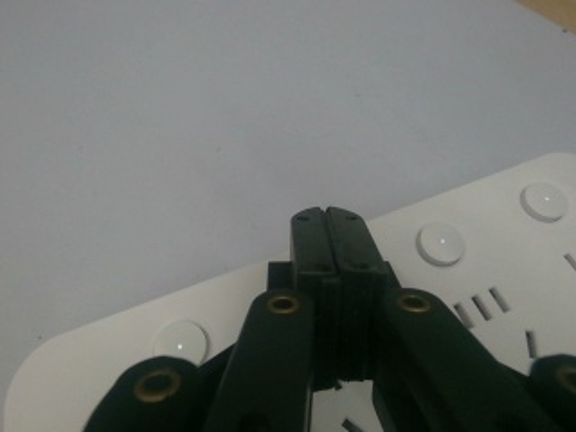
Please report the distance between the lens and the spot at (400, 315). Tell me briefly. Its depth is about 6.7 cm.
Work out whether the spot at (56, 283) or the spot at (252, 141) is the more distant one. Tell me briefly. The spot at (252, 141), by depth.
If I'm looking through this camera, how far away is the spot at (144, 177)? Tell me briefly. It's about 17.2 cm away.
